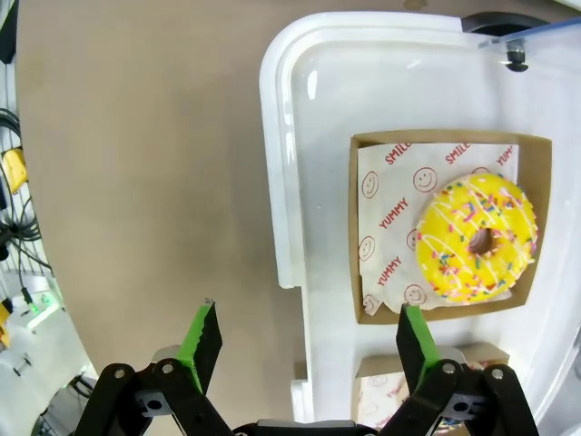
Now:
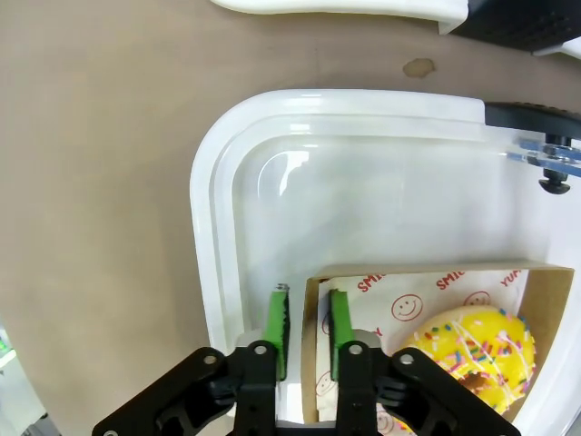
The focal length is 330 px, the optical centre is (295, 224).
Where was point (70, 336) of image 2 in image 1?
[127, 250]
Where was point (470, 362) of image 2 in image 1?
[482, 212]
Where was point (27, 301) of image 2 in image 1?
[84, 224]
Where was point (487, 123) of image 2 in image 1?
[463, 31]
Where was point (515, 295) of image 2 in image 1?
[510, 173]
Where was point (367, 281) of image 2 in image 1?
[392, 155]
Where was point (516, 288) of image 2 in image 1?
[511, 167]
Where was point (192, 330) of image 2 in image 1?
[249, 216]
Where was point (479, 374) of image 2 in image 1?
[492, 233]
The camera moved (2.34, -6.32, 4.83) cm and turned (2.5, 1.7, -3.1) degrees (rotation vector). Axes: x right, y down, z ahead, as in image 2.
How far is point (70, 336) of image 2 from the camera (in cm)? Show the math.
Match in image 1: (127, 250)
Lens distortion: too large to triangulate
Depth ≈ 20.9 cm
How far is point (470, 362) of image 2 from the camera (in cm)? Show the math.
Match in image 1: (482, 212)
Lens distortion: too large to triangulate
Depth ≈ 14.1 cm
